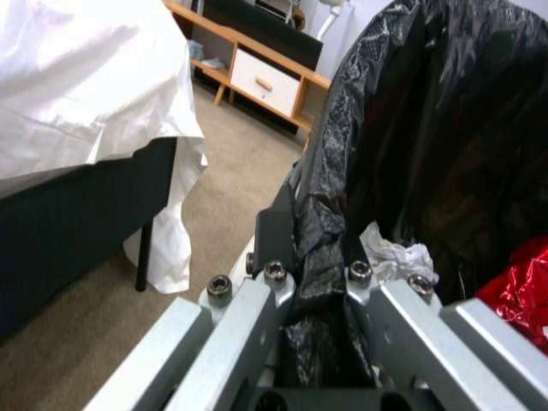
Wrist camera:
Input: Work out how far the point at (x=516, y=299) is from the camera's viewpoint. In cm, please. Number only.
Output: 17.7
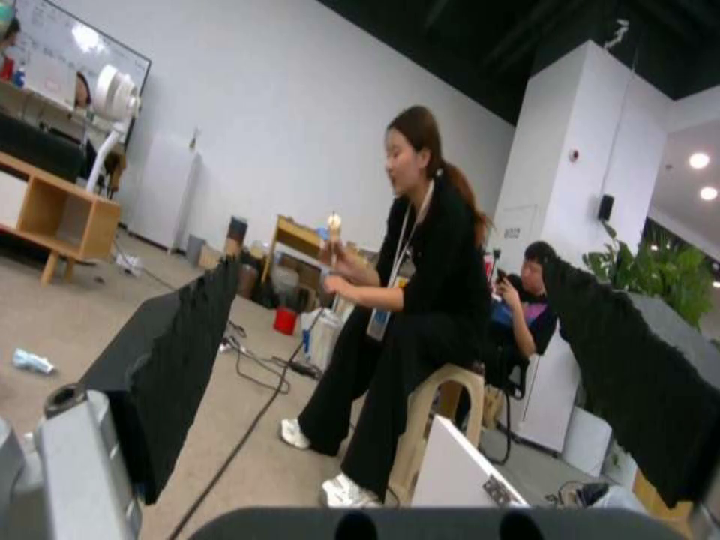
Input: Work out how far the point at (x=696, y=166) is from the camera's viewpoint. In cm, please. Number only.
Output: 457.1
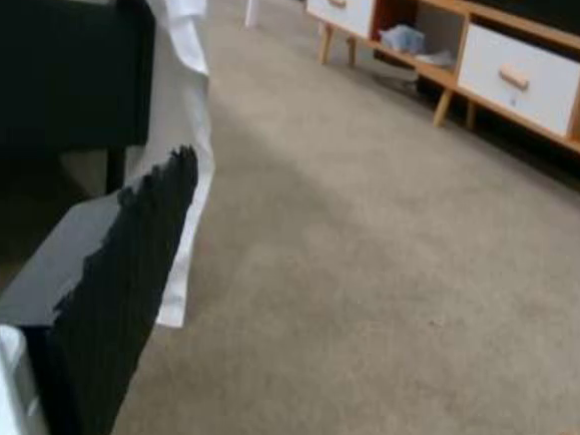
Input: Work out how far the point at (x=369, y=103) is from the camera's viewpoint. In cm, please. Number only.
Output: 204.0
